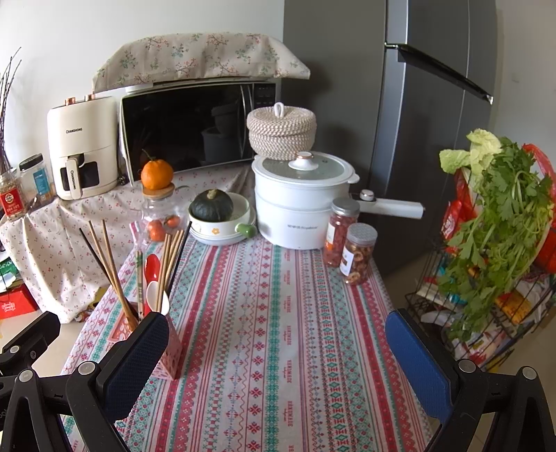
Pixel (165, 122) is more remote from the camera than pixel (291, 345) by 0.198 m.
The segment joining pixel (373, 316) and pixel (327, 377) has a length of 0.158 m.
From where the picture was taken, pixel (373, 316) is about 0.440 m away.
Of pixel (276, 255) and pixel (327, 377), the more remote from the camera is pixel (276, 255).
